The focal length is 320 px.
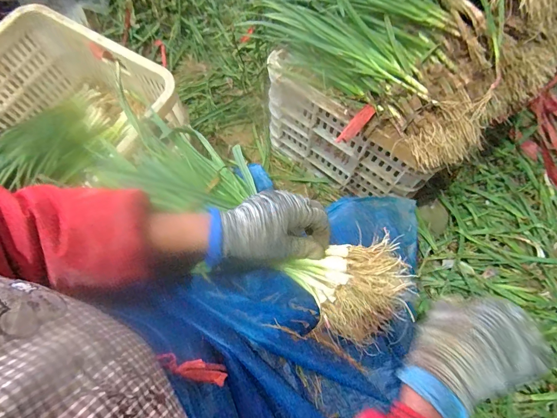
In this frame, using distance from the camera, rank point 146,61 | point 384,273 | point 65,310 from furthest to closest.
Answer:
1. point 146,61
2. point 384,273
3. point 65,310

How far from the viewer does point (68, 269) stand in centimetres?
28.5

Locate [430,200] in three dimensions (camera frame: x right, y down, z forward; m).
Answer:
(0.378, -0.021, 0.804)

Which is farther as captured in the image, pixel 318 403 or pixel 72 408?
pixel 318 403

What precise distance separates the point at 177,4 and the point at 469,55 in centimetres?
93.8

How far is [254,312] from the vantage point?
1.308 feet

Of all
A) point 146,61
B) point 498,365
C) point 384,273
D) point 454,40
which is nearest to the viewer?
point 498,365

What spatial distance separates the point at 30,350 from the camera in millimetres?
184

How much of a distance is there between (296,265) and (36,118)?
0.848 metres

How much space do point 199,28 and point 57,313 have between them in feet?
3.613

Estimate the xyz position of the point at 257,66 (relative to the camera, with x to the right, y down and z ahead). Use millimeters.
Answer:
(-68, -458, 1040)

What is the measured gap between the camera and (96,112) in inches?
34.87

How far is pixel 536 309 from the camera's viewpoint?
643 mm

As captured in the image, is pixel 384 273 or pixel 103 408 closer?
pixel 103 408

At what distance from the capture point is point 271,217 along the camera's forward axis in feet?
1.113

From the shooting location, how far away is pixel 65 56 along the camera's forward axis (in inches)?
33.29

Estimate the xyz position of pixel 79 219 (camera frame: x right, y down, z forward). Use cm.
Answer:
(-17.7, 0.9, 28.9)

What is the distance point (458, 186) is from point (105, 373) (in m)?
0.829

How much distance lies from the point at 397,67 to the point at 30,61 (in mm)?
844

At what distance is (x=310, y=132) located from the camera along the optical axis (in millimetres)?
766

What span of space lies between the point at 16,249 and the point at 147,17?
1070 mm

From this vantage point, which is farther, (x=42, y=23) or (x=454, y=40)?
(x=42, y=23)

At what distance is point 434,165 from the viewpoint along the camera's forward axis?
22.09 inches
